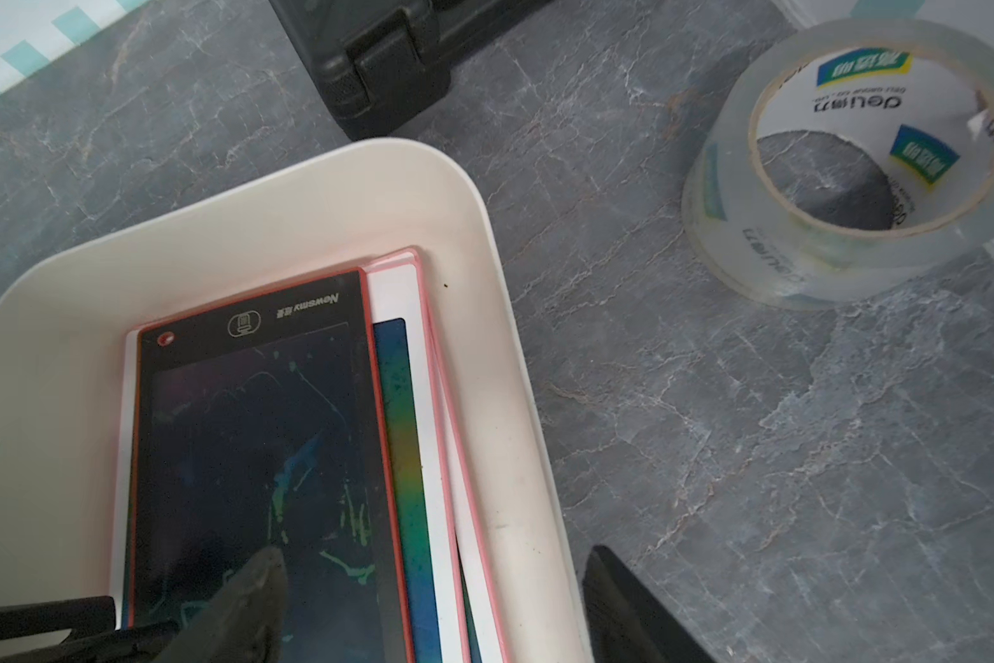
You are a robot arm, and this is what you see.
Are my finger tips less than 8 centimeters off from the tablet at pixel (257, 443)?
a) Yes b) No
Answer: b)
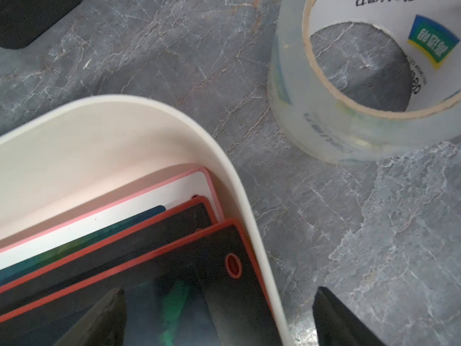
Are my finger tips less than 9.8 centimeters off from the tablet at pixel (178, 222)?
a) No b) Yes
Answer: b)
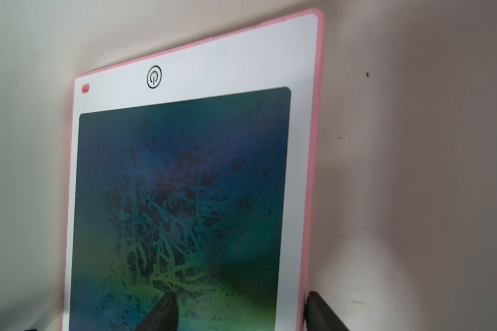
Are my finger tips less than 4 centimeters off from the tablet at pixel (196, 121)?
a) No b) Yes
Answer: a)
